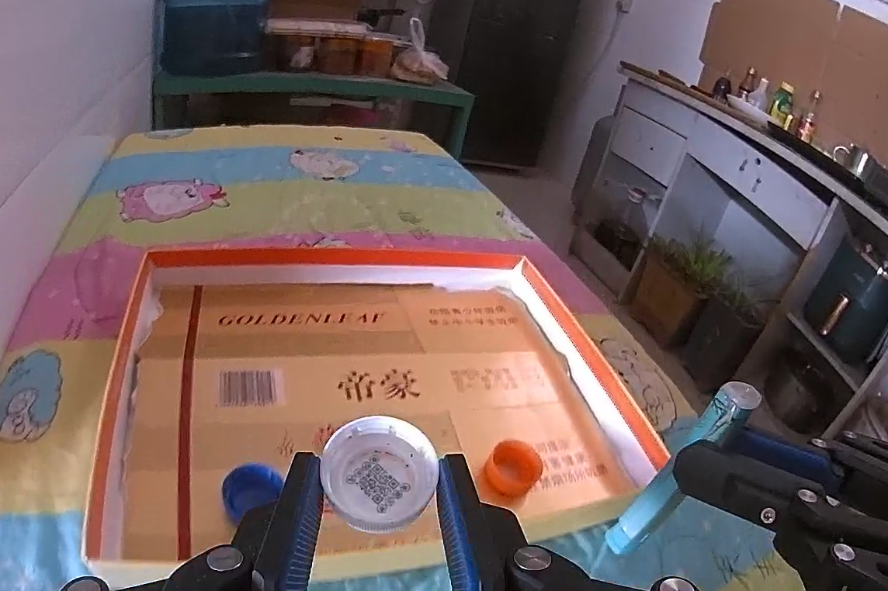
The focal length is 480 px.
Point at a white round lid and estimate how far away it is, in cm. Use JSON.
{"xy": [379, 483], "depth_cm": 12.2}
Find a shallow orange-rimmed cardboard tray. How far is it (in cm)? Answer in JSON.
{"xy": [117, 433], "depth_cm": 21.3}
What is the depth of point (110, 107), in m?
0.54
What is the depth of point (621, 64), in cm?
123.7
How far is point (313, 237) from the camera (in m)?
0.41
